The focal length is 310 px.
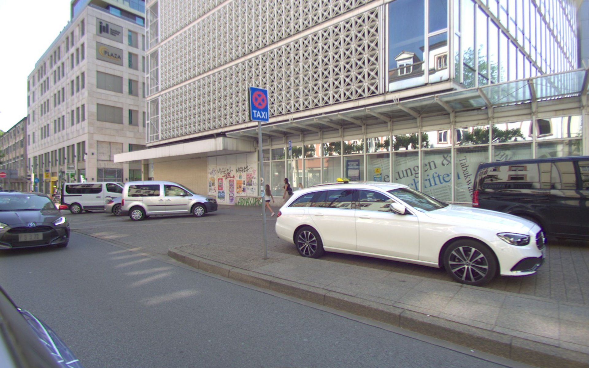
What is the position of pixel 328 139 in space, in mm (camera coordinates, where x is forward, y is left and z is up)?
(16521, -2052, 2270)

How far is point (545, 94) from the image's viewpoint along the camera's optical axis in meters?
10.5

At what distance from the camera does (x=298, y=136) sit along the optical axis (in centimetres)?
1786

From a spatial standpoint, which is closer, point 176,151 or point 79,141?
point 176,151

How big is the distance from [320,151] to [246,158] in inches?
200

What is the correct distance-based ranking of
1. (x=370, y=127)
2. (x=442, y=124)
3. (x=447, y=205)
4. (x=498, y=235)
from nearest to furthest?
(x=498, y=235) < (x=447, y=205) < (x=442, y=124) < (x=370, y=127)

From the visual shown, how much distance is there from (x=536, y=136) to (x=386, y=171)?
5.87 metres

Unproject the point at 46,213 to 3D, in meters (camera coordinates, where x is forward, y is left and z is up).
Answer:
(8.43, 6.69, -0.82)

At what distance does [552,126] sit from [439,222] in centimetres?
922

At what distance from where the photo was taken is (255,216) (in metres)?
14.2

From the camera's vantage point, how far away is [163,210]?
1403cm

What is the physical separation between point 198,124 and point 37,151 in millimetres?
57391

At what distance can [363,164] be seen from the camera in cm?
1489

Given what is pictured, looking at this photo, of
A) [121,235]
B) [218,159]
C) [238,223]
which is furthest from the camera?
[218,159]

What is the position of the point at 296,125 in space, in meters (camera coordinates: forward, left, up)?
(15.03, -0.30, 2.75)

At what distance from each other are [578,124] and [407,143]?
6.60 meters

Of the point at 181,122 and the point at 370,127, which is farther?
the point at 181,122

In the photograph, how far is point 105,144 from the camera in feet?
139

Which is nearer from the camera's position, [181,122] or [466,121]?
[466,121]

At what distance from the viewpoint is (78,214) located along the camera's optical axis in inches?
754

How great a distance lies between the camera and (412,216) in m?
4.87

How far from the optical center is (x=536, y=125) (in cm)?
1070

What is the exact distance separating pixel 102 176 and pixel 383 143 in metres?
40.3
